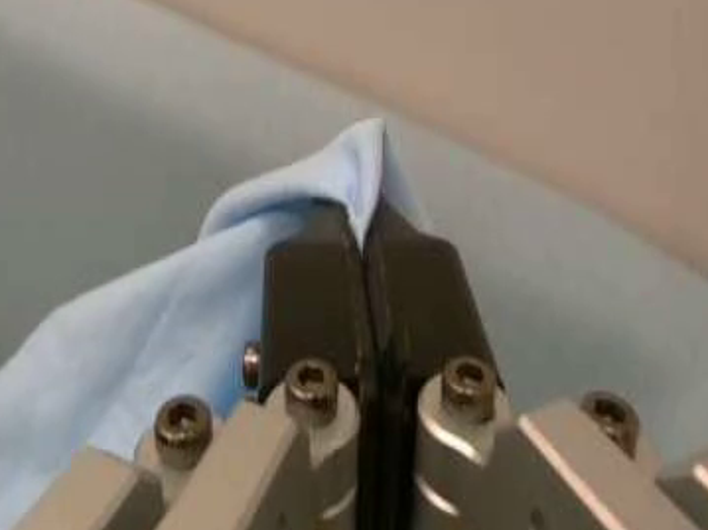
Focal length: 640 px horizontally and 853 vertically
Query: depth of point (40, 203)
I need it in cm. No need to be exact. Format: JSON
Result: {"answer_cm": 56}
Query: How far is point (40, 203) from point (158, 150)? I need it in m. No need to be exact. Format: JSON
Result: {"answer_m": 0.13}
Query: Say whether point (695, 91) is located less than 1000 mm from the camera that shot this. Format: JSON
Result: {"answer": true}
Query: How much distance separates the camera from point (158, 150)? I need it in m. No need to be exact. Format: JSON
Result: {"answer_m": 0.52}
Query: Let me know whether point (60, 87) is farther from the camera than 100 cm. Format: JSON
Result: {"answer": false}
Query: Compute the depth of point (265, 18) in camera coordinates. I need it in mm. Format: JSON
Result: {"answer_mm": 530}
